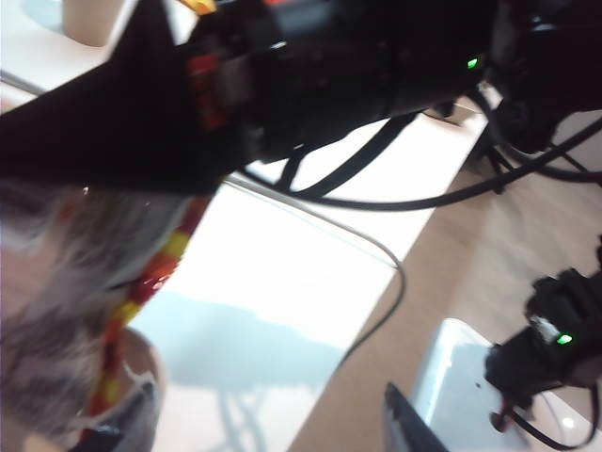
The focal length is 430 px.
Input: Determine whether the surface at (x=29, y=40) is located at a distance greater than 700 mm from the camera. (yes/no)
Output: no
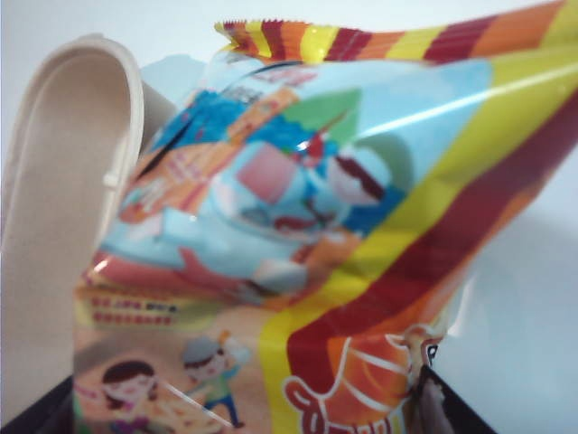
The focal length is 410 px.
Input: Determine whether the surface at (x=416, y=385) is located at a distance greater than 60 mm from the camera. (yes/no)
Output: yes
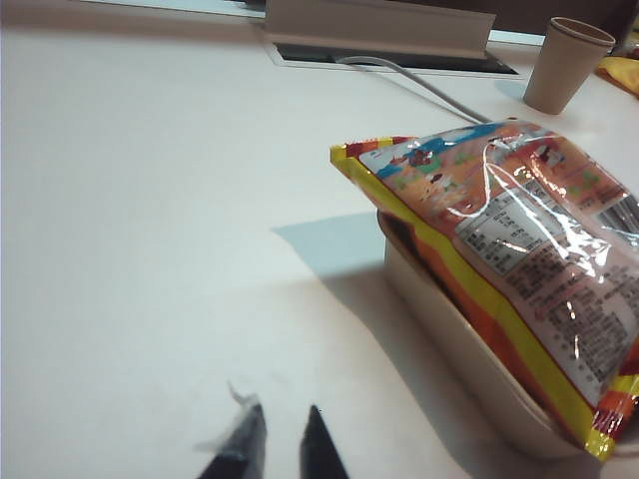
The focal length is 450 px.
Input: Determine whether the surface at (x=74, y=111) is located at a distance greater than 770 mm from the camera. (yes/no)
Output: no
